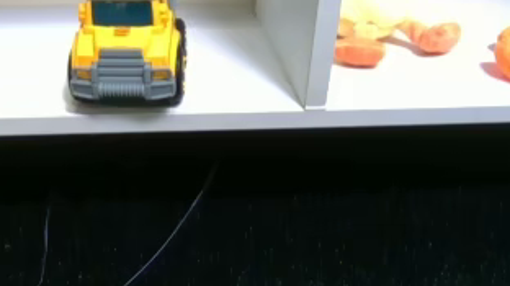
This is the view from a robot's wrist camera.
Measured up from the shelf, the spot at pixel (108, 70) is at 29 mm.
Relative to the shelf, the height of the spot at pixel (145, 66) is 32 mm.
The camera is 140 mm above the shelf.
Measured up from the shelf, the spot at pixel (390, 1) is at 36 mm.
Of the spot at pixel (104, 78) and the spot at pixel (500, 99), the spot at pixel (500, 99) is lower.
